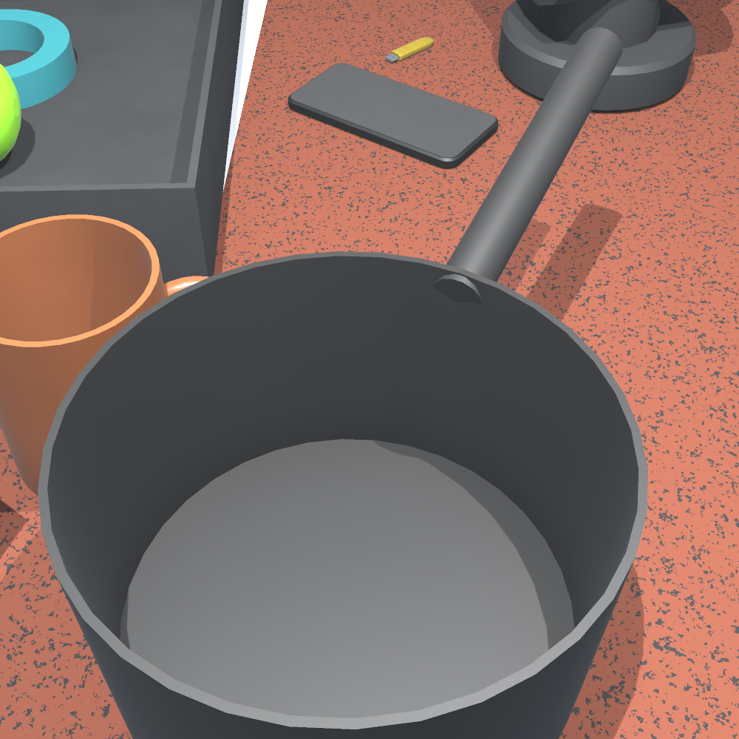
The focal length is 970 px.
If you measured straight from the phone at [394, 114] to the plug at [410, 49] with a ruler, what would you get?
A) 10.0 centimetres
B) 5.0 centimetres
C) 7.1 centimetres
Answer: A
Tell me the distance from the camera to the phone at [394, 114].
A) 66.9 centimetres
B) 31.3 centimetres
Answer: A
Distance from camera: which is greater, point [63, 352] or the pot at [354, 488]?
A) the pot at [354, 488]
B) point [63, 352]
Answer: A
